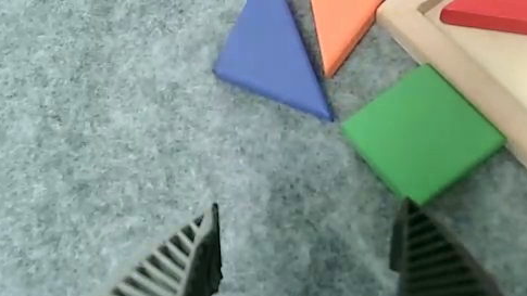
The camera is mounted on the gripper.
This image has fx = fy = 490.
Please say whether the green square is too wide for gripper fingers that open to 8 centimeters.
No
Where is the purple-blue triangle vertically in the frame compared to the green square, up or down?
up
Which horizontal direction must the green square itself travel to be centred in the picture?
left
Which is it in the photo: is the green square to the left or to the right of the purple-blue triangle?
right
